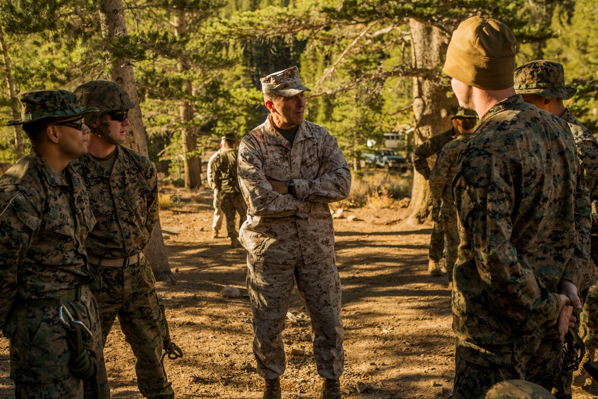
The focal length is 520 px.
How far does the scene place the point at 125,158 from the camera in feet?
11.6

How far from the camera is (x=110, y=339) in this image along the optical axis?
17.5 ft

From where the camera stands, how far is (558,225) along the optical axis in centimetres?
234

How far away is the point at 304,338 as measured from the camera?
5520mm

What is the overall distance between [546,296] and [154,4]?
25.5ft

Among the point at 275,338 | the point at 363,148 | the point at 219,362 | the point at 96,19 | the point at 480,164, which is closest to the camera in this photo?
the point at 480,164

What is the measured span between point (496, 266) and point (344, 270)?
6491 millimetres

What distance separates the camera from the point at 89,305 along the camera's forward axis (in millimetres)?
2865

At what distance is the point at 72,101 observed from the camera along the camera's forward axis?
9.17 feet

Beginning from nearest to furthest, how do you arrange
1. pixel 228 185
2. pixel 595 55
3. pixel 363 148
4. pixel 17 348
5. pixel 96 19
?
pixel 17 348
pixel 96 19
pixel 228 185
pixel 363 148
pixel 595 55

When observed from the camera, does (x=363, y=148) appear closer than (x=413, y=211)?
No

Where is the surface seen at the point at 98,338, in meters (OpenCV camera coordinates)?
(-1.14, 0.79, 2.93)

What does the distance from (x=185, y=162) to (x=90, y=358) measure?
1824cm

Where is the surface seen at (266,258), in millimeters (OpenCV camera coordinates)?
(-233, 426, 3742)

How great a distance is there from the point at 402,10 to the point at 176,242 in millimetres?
6571

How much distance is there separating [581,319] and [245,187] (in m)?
3.10

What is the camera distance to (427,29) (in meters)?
11.0

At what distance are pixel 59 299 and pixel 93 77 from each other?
6161 millimetres

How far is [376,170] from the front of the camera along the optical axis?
28338 mm

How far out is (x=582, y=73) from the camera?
27203 mm

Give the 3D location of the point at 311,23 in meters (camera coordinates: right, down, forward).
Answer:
(0.27, -3.77, 11.15)

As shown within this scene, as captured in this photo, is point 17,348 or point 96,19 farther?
point 96,19

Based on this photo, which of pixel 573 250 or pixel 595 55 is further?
pixel 595 55
